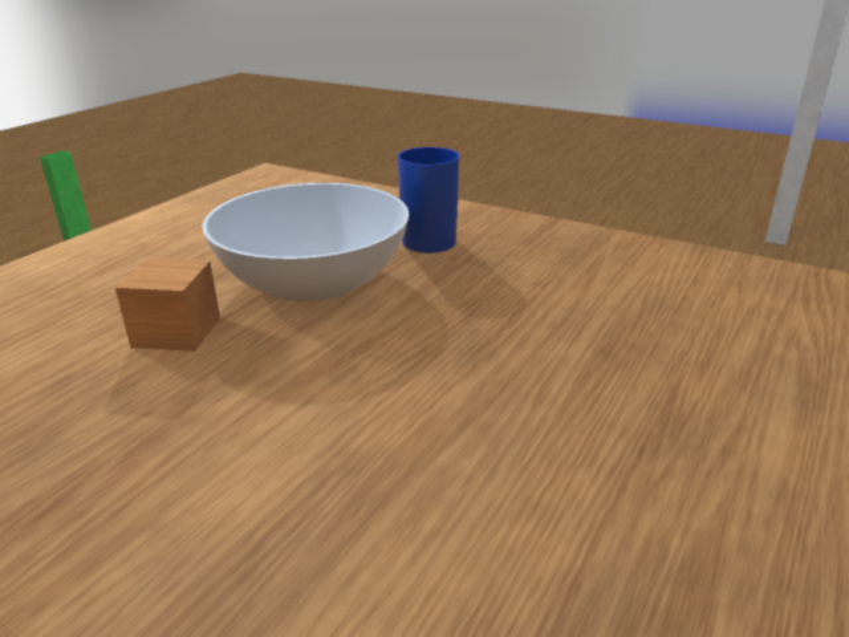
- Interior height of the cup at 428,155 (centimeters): 7.4
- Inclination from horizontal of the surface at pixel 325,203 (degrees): 67
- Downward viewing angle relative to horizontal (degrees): 30
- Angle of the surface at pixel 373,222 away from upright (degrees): 30
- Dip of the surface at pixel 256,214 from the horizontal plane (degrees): 67
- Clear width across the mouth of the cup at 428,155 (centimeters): 5.0
